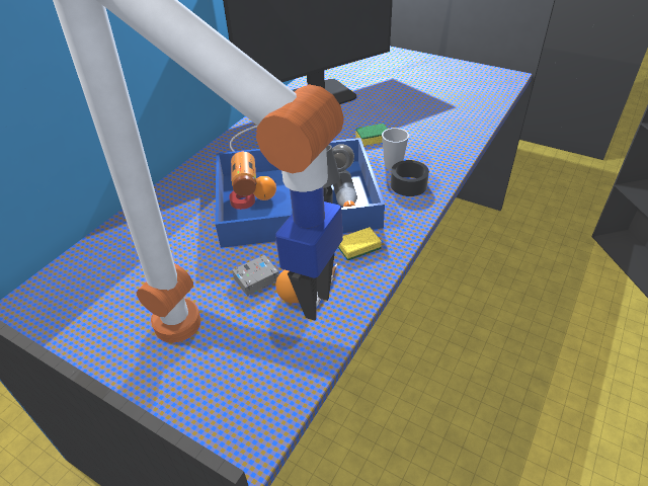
Operator: Could you estimate how far the sponge near (359, 243) is from the camera?
Robot: 122 cm
Operator: How much distance separates the camera from the cup near (394, 149)?
Robot: 141 cm
Operator: What's the spatial distance between the sponge near (359, 243) and the jar near (243, 173)?
Robot: 34 cm
Operator: Please verify whether the lens is less than 63 cm from the jar near (243, 173). (Y/N)
Robot: N
Operator: Checking: how far is the spot at (414, 270) from the cup near (394, 149)?
Robot: 75 cm
Operator: closer to camera: the spot at (636, 54) or the spot at (325, 462)?
Robot: the spot at (325, 462)
